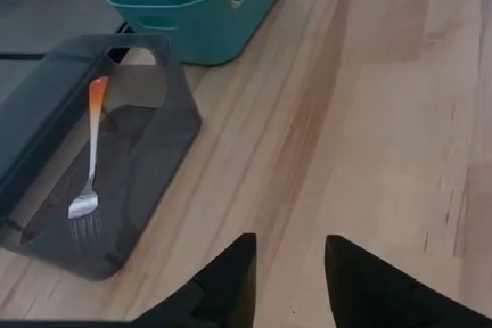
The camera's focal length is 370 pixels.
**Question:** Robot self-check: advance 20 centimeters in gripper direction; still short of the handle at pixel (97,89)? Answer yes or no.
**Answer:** Yes.

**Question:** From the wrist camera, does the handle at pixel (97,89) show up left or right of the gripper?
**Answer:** Left.

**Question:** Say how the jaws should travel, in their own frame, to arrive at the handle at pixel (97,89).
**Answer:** 17.3 centimeters to the left, 2.7 centimeters up, 27.3 centimeters forward.

